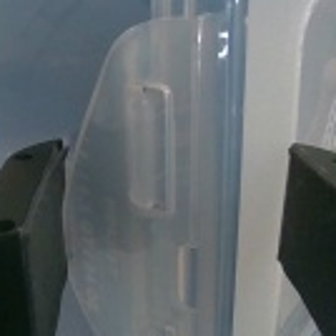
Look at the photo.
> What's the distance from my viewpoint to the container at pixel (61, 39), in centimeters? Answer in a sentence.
The depth of the container at pixel (61, 39) is 12.4cm.
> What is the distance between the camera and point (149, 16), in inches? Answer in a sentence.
In this image, the depth of point (149, 16) is roughly 4.1in.
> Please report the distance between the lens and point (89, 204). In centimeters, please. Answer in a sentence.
Point (89, 204) appears at a camera distance of 12.9cm.
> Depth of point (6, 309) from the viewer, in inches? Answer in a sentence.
Relative to the camera, point (6, 309) sits at a depth of 3.1in.
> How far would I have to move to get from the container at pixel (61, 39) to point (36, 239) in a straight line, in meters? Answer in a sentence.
The estimated distance from point (36, 239) to the container at pixel (61, 39) is 0.057m.
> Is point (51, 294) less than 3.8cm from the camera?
no
